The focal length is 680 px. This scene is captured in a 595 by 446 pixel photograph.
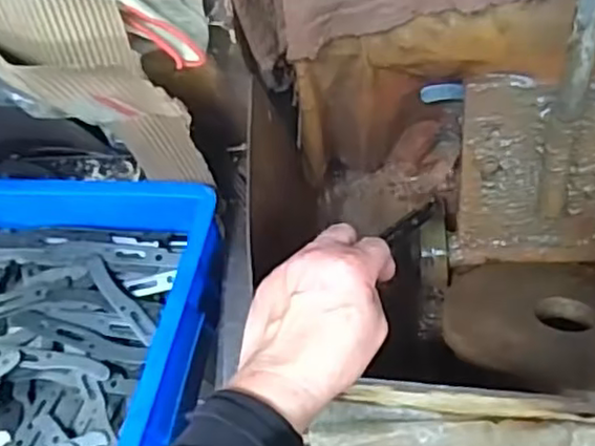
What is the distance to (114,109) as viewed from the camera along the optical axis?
0.516 m

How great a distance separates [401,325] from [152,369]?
0.705 ft

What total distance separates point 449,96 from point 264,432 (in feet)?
1.082

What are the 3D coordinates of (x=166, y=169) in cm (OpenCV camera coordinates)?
(-10.5, -4.5, 59.3)

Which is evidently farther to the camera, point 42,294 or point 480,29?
point 42,294

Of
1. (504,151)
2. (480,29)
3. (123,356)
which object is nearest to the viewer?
(480,29)

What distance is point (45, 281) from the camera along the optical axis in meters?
0.650

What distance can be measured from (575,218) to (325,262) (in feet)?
0.895

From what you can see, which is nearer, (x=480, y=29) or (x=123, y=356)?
(x=480, y=29)

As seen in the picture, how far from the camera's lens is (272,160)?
527 mm

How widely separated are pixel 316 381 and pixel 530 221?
281mm

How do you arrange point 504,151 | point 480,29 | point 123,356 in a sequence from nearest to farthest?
1. point 480,29
2. point 504,151
3. point 123,356

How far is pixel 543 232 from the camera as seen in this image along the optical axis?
575 millimetres

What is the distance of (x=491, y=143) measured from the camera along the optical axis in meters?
0.525

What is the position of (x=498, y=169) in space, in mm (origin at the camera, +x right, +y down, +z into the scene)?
(164, -44, 536)

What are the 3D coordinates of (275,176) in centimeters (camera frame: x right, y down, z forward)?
(-1.5, -3.5, 52.4)

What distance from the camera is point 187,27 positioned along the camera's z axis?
484 mm

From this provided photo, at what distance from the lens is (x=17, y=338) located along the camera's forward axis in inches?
24.94

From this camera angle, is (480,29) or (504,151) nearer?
(480,29)

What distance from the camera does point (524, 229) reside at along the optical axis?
576 millimetres

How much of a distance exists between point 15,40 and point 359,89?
0.767ft

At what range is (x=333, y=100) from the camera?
0.558m

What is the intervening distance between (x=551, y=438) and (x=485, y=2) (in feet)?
1.062
